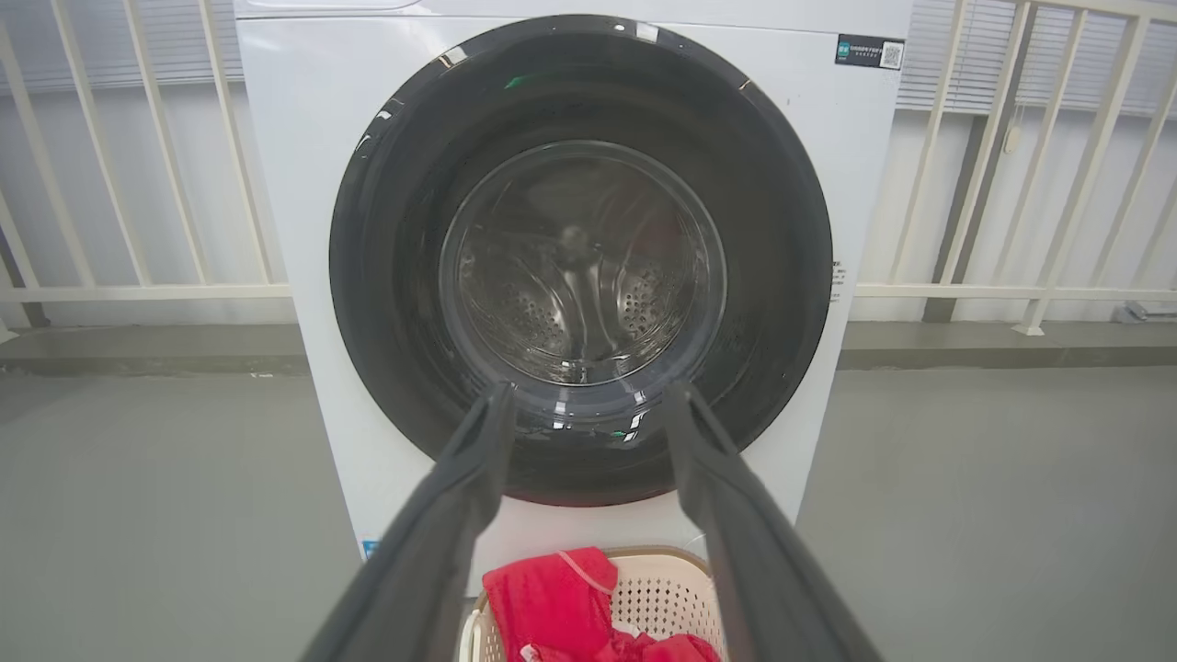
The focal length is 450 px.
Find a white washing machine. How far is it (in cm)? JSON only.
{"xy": [574, 173], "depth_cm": 42.7}
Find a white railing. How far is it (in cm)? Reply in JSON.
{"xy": [1032, 292], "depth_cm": 128.4}
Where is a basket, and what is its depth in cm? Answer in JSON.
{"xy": [664, 596], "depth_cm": 56.7}
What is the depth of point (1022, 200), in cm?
121.6
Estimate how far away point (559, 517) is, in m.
0.593
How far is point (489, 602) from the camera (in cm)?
53.5
